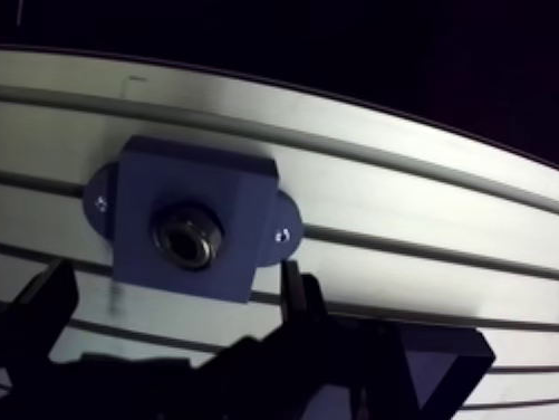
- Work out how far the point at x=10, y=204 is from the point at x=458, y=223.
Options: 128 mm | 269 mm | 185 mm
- 269 mm
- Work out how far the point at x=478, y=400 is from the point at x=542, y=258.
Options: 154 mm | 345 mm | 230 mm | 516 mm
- 154 mm
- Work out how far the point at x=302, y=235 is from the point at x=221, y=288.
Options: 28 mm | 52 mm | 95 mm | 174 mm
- 52 mm
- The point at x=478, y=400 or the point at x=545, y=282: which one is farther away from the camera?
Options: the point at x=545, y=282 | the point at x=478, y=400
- the point at x=478, y=400
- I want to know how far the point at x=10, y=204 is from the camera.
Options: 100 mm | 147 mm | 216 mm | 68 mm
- 216 mm
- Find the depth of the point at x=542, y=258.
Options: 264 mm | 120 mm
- 264 mm
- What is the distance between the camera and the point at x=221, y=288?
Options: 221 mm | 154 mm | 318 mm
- 221 mm
